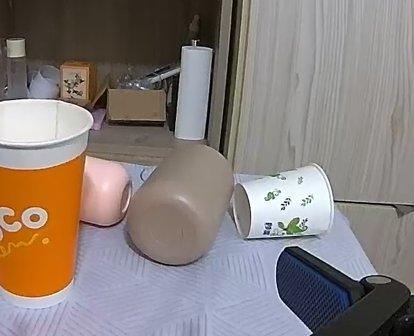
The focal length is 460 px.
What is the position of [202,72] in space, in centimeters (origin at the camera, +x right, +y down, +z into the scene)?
(-0.5, -17.8, 86.6)

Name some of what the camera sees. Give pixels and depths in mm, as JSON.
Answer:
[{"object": "white patterned tablecloth", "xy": [162, 315], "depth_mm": 329}]

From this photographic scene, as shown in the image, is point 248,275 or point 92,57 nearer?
point 248,275

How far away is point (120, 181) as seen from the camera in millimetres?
416

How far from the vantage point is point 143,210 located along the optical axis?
36.7 cm

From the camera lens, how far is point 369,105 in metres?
0.78

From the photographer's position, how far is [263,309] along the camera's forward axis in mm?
349

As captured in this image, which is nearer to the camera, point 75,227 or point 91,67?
point 75,227

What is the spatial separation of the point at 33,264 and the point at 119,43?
83.0 centimetres

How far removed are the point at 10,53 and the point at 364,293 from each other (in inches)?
37.24

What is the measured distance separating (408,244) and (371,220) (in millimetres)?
117

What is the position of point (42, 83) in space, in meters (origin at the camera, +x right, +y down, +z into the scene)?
(-0.363, -0.187, 0.978)

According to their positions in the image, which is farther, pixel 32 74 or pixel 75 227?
pixel 32 74

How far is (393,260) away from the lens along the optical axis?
0.92 metres

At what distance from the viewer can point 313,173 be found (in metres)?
0.44

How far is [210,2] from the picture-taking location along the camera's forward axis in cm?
91.9

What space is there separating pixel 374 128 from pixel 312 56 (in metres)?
0.18

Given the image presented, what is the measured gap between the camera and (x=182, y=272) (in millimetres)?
382
